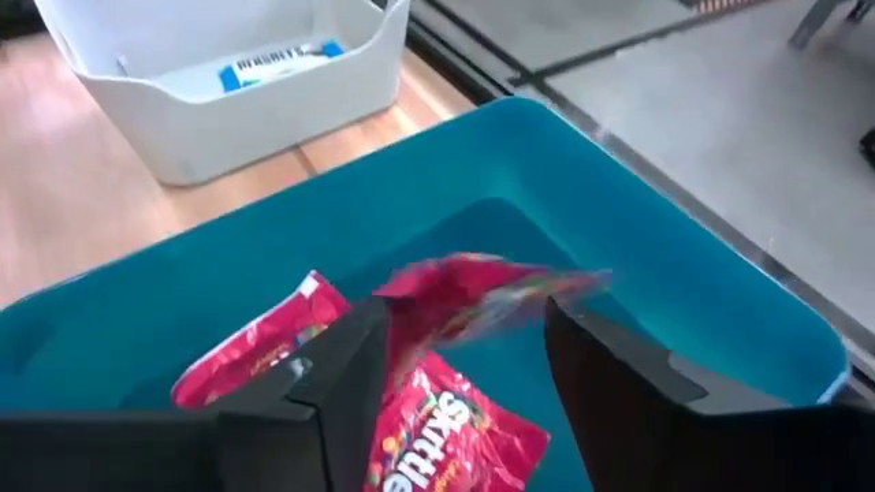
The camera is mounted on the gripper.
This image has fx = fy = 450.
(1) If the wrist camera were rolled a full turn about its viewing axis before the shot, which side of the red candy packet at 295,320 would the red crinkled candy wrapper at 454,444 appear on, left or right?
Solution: Right
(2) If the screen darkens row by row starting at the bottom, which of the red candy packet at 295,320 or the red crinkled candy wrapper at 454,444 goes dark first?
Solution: The red crinkled candy wrapper
